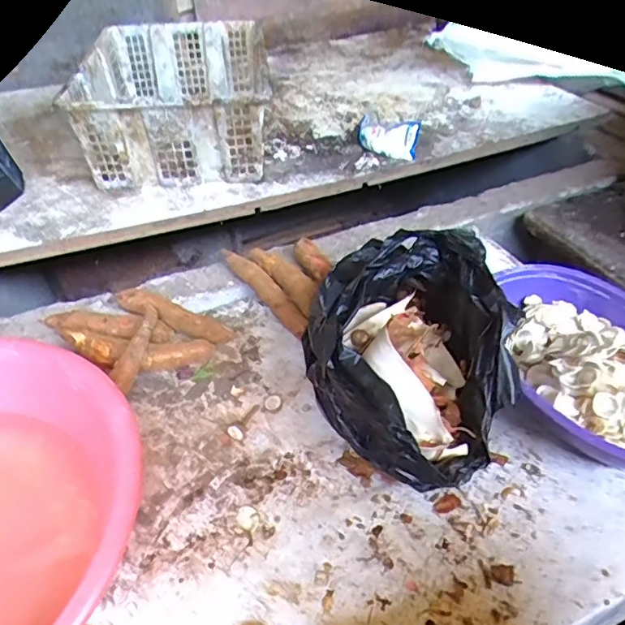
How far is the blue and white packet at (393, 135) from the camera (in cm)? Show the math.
Edge pixels: (357, 134), (417, 141)
Actual size ≈ 11.8 cm
Size in pixels = sqrt((417 - 357)^2 + (141 - 134)^2) = 60 px
Focal length ≈ 540 px
Depth = focal length * actual size / size in pixels = 540 * 11.8 / 60 = 106.2 cm
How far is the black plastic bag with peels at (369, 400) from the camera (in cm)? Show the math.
Edge pixels: (421, 230), (421, 492)
Actual size ≈ 29.6 cm
Size in pixels = 492 - 230 = 262 px
Depth = focal length * actual size / size in pixels = 540 * 29.6 / 262 = 61.0 cm
